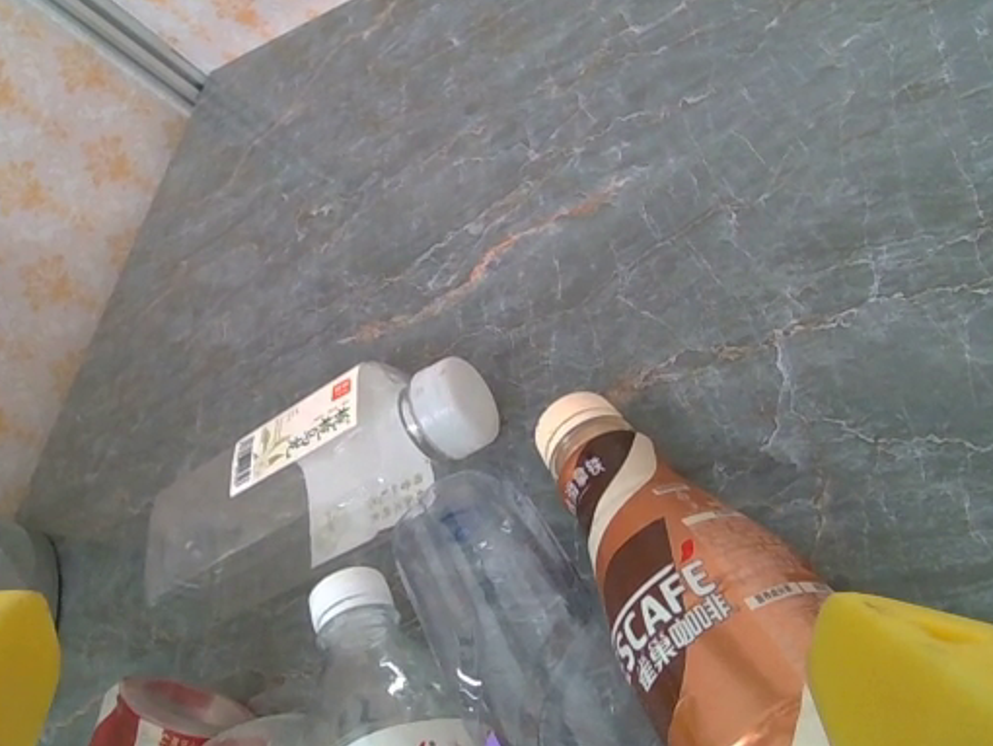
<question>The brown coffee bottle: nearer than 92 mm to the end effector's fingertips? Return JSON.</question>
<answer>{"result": false}</answer>
